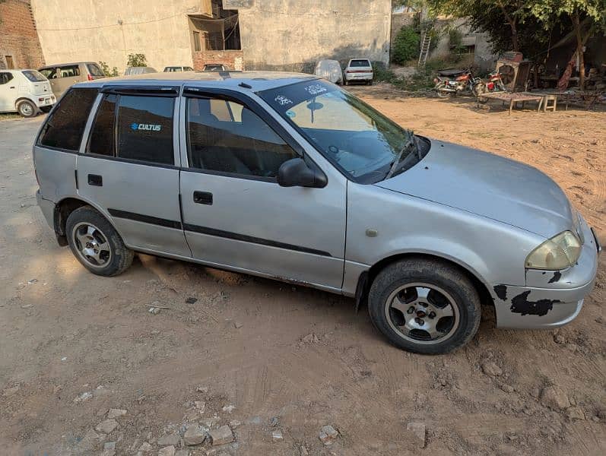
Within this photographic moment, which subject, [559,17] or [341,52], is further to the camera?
[341,52]

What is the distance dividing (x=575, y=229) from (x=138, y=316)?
3.29 metres

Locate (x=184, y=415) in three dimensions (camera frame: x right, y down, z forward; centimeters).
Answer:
(-70, 110, 254)

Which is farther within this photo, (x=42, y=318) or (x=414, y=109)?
(x=414, y=109)

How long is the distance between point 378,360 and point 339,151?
147 cm

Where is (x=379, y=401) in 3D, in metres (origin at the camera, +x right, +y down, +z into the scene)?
(0.46, 1.05, 2.61)

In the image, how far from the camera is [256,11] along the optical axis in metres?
28.0

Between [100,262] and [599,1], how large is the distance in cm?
1385

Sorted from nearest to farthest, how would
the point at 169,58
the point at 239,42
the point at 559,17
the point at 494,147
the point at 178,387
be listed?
the point at 178,387 → the point at 494,147 → the point at 559,17 → the point at 169,58 → the point at 239,42

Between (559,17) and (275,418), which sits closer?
(275,418)

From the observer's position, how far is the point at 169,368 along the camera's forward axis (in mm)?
2939

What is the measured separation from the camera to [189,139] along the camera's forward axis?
3273 mm

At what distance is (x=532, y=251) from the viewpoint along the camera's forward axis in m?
2.46

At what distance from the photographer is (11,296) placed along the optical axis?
393 cm

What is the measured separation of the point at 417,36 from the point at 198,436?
32.5 metres

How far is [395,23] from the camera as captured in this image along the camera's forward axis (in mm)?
31172

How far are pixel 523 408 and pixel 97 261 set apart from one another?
3701 mm

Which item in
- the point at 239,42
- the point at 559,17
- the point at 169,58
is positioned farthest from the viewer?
the point at 239,42

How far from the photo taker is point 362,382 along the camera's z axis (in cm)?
275

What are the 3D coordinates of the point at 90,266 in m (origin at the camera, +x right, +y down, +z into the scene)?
(-2.05, 0.37, 4.18)

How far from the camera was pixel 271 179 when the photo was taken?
2973mm

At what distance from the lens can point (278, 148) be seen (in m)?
3.00

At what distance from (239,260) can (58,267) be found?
2.29m
